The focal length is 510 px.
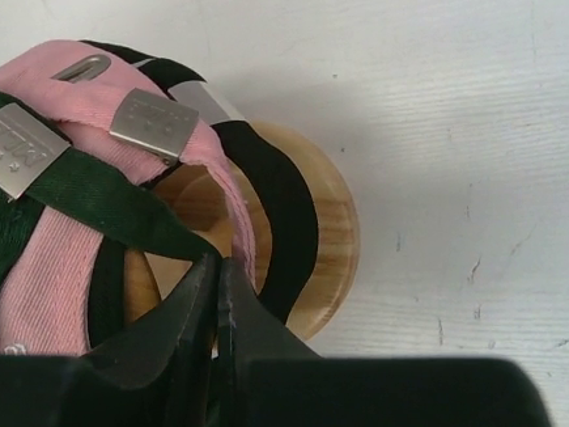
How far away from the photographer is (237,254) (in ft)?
0.52

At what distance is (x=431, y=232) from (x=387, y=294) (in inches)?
1.83

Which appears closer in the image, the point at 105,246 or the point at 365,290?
the point at 105,246

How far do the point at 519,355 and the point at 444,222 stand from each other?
87 millimetres

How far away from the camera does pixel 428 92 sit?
30.2cm

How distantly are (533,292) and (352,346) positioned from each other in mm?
111

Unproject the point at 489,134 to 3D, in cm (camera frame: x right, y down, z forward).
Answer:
(11.4, -4.4, 29.5)

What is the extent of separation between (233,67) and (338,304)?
6.62 inches

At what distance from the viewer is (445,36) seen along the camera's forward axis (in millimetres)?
295

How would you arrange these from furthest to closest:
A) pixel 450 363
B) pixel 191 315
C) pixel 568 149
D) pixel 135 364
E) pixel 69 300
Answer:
pixel 568 149, pixel 69 300, pixel 191 315, pixel 135 364, pixel 450 363

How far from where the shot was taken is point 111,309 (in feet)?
0.47

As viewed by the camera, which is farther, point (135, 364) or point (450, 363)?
point (135, 364)

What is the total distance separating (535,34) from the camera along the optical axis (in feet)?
0.93

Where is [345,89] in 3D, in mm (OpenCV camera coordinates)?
(37, -75, 316)

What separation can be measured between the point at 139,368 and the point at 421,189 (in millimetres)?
263

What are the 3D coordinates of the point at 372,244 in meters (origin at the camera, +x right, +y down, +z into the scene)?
(0.054, 0.019, 0.324)

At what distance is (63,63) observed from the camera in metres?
0.17

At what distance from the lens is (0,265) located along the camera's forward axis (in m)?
0.14

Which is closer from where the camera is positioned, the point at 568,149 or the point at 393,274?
the point at 568,149

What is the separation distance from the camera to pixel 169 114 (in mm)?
159

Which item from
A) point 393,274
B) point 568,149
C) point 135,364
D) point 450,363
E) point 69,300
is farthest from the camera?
point 393,274

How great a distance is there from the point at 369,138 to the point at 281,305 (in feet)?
0.52

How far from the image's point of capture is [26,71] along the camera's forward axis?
0.17 metres
